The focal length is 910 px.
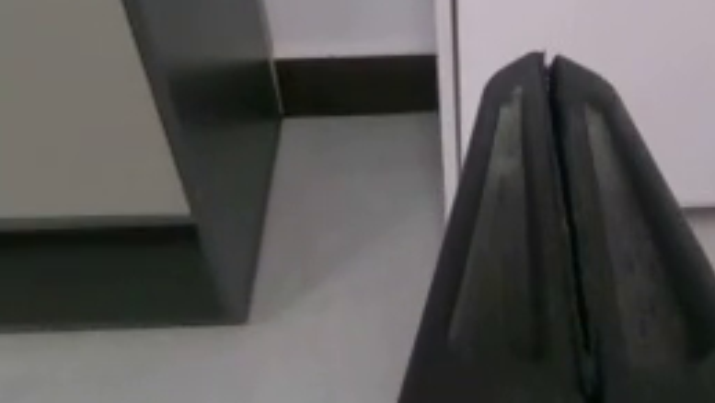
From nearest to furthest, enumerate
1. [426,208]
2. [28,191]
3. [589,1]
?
[589,1] < [28,191] < [426,208]

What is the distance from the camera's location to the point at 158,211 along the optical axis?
0.68 meters

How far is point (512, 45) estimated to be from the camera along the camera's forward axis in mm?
546

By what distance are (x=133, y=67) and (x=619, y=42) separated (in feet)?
0.99

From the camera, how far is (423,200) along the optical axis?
0.85m

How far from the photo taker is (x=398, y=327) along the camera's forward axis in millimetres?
759

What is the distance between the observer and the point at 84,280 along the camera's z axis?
2.557 feet

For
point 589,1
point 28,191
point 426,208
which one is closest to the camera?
point 589,1

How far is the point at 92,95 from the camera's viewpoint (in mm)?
597

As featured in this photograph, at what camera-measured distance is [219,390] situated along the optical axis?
0.74 metres

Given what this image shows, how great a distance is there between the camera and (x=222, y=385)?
2.447 feet

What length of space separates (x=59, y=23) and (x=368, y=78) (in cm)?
40.3

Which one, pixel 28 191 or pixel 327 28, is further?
pixel 327 28

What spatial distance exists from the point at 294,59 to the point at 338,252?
0.21m

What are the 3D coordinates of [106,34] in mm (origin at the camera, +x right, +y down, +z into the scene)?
(-150, -102, 562)

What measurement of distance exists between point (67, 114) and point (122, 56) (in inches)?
2.55

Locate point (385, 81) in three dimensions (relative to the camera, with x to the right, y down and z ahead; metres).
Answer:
(0.029, -0.123, 0.915)

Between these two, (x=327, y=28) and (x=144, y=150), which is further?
(x=327, y=28)

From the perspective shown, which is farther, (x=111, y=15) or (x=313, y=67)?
(x=313, y=67)

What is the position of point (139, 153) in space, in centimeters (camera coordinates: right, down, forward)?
(-14.5, -3.4, 63.2)

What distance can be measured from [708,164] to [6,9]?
1.512ft

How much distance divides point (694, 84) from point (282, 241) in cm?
41.1

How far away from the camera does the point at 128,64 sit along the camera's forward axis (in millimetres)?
579
